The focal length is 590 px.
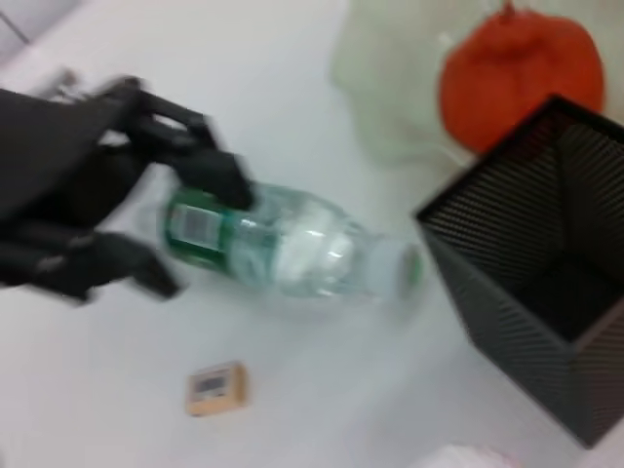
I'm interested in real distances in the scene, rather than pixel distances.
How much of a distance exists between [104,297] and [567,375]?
317 millimetres

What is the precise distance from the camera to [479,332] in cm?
26.3

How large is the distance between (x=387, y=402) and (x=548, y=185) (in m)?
0.129

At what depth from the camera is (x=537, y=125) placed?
0.733 feet

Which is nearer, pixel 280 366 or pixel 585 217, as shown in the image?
pixel 585 217

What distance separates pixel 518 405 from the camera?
27.3cm

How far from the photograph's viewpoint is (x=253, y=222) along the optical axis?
1.049ft

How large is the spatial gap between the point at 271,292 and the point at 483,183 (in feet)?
0.478

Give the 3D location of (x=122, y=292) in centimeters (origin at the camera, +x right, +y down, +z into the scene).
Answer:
(-13.5, 4.0, 41.0)

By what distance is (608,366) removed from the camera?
0.201m

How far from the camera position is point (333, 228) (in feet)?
1.018

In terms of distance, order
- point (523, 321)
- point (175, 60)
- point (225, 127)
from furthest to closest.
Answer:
point (175, 60) > point (225, 127) > point (523, 321)

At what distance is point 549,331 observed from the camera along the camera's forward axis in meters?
0.179

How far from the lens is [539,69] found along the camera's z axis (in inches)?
12.02

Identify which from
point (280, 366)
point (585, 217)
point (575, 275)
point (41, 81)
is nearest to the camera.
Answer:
point (585, 217)

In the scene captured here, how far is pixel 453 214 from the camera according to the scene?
0.228 meters

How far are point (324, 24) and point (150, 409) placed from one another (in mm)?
333

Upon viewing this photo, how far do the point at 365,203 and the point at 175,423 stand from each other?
6.78 inches

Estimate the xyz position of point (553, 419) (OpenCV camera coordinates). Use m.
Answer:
(0.104, 0.082, 0.264)

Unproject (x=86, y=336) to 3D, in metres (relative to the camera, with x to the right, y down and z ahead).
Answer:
(-0.156, 0.068, 0.400)

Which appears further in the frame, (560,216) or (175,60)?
(175,60)

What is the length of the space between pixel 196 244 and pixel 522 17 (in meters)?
0.214

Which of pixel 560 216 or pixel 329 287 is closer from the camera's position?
pixel 560 216
